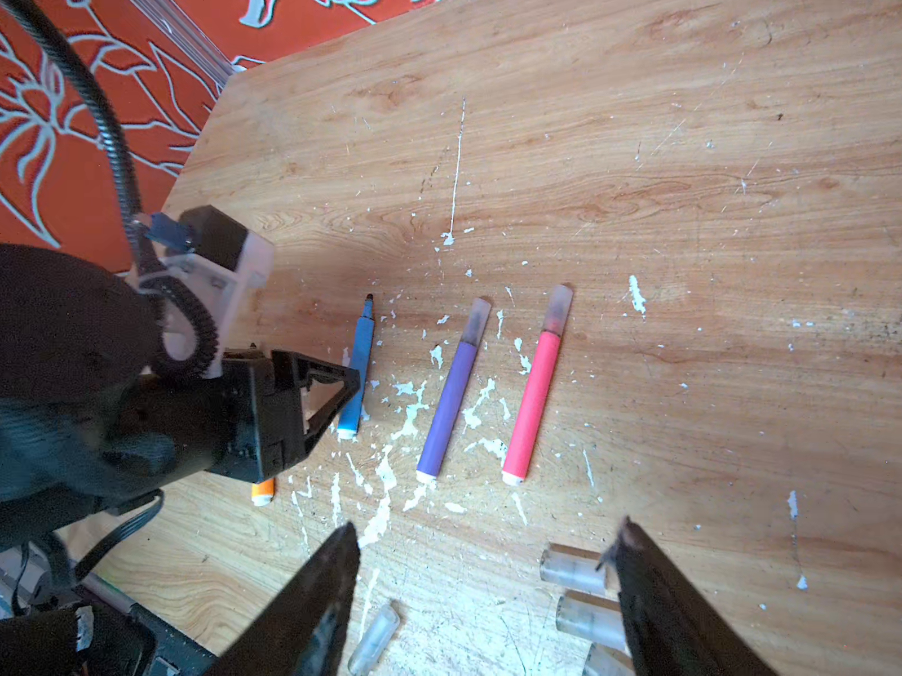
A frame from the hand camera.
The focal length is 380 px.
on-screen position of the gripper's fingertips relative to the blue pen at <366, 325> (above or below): Below
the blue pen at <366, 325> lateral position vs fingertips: Left 10.5 cm
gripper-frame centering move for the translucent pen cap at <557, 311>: Right 5.4 cm and down 2.6 cm
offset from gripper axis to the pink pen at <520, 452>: Right 2.4 cm and down 9.2 cm
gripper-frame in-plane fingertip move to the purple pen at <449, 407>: Left 2.5 cm and down 8.5 cm
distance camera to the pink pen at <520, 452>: 24.7 cm
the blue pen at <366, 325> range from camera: 34.2 cm
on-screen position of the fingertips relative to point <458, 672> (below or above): Above
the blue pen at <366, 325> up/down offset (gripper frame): Down 6.5 cm
